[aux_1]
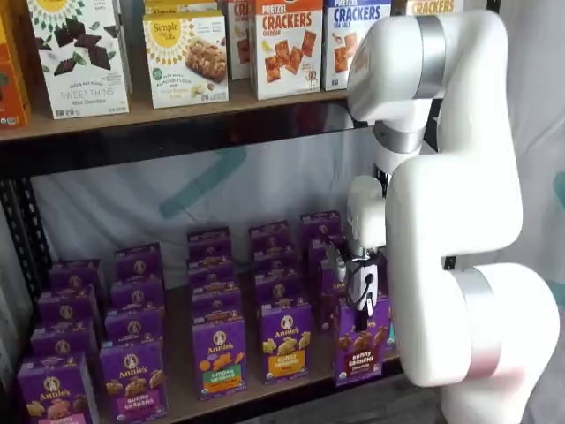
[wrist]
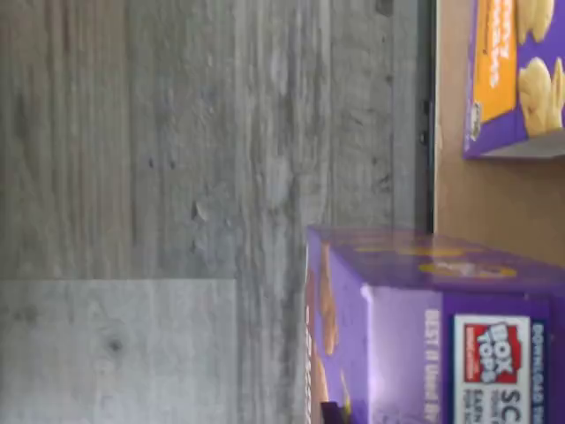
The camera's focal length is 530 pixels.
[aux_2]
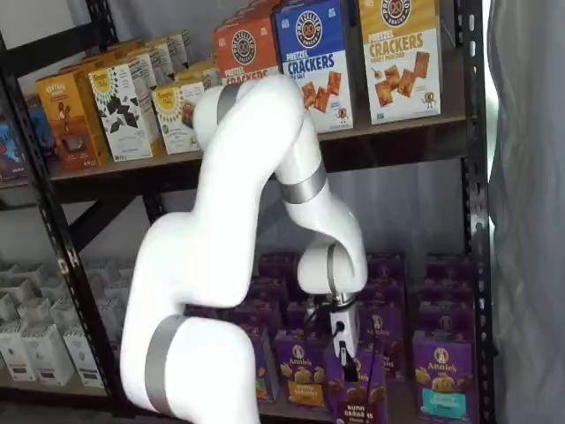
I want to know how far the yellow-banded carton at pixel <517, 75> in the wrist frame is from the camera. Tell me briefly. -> Roughly 255 mm.
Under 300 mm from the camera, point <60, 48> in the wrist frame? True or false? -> False
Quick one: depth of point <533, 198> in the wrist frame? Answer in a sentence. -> The depth is 342 mm.
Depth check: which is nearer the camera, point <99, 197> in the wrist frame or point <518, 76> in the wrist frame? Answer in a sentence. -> That's point <518, 76> in the wrist frame.
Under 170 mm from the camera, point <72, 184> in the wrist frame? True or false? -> False
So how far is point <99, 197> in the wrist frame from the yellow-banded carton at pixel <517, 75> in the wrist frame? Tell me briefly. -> Around 307 mm.
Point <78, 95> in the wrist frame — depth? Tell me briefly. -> 413 mm.
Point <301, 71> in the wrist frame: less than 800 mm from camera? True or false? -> True
